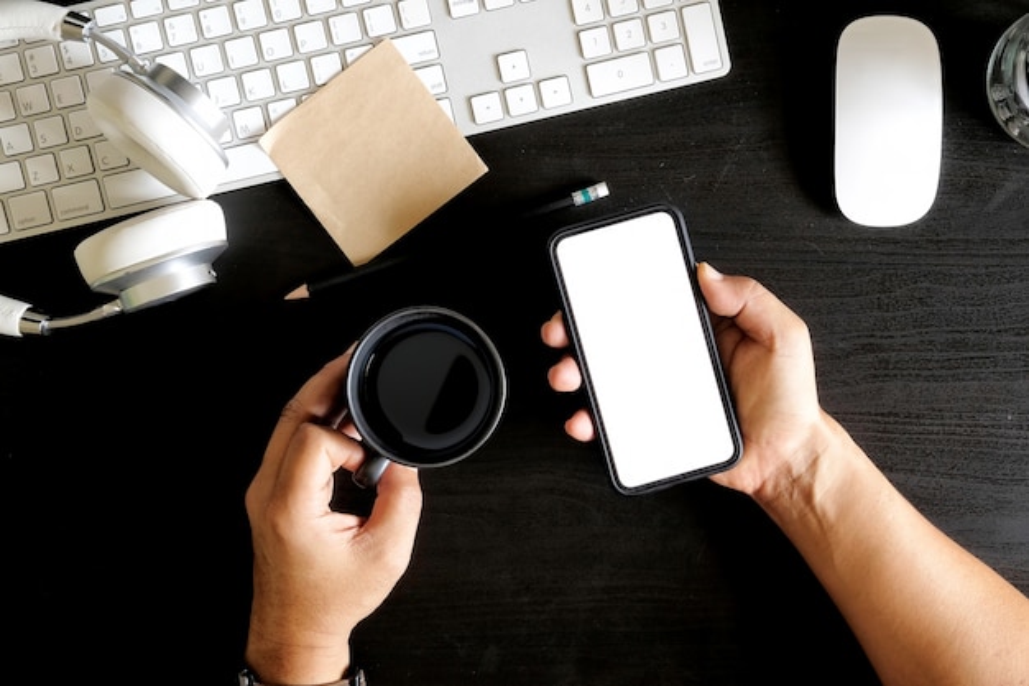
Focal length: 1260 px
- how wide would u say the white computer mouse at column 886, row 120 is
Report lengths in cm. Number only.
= 5.8
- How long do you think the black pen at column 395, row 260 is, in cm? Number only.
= 18.1
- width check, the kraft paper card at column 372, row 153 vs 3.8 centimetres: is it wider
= yes
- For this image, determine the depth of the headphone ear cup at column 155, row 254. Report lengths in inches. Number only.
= 24.9
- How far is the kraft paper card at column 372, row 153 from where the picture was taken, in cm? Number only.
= 67.1
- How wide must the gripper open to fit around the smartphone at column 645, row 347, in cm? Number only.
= 7.0
